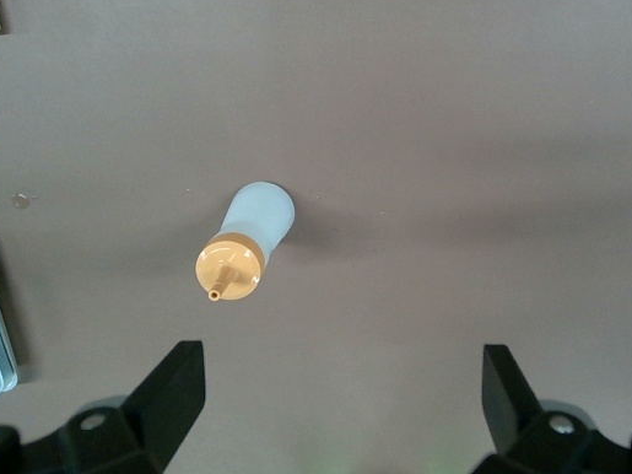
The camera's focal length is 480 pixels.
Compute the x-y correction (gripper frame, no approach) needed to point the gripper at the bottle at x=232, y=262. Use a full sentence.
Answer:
The gripper should go 10.5 cm to the left and 3.0 cm down.
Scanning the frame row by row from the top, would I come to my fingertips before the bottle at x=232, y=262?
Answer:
No.
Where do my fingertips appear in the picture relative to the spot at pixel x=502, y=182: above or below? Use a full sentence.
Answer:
In the picture, the fingertips are below the spot at pixel x=502, y=182.
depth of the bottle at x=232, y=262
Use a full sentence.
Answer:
Relative to the camera, the bottle at x=232, y=262 sits at a depth of 38.2 cm.
